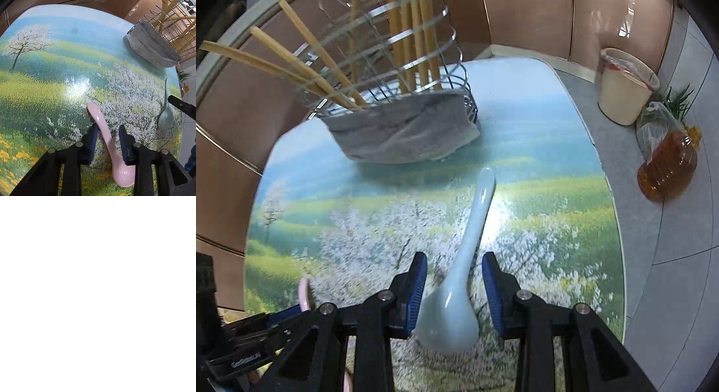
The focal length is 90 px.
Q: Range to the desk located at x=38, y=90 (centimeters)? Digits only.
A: 11.0
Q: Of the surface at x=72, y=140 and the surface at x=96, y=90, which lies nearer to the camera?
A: surface at x=72, y=140
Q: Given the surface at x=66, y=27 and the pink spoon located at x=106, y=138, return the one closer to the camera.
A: pink spoon located at x=106, y=138
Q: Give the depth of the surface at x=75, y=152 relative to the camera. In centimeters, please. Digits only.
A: 6.7
